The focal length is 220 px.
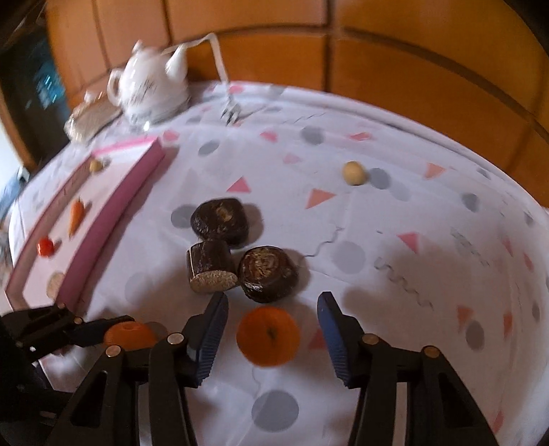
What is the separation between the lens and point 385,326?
0.452 ft

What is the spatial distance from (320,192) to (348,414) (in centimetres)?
20.3

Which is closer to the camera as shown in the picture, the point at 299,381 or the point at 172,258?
the point at 299,381

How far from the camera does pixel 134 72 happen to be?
0.288 m

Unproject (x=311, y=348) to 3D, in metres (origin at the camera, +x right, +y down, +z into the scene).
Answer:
(0.026, 0.085, 0.132)

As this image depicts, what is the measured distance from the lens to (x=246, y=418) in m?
0.099

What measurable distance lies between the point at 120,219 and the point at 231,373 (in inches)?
7.98

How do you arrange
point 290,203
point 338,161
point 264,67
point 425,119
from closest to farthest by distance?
point 290,203
point 338,161
point 425,119
point 264,67

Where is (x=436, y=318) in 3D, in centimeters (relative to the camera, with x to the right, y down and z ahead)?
(13.8, 7.8, 13.5)

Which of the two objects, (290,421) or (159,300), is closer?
(290,421)

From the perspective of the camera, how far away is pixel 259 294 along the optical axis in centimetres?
14.2

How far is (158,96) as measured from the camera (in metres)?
0.335

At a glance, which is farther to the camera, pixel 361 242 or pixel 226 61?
pixel 226 61

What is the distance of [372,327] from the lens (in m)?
0.138

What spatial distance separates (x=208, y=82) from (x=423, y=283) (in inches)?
20.94

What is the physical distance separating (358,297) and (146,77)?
0.478 m

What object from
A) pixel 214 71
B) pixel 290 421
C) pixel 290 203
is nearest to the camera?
pixel 290 421

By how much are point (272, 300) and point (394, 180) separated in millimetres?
200

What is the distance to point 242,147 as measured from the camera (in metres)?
0.270

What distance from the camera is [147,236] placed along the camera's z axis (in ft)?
0.629

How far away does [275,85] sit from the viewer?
1.178 feet

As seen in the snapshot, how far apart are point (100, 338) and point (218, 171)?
8.27 inches

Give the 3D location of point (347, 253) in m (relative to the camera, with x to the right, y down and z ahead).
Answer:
(0.062, 0.026, 0.180)
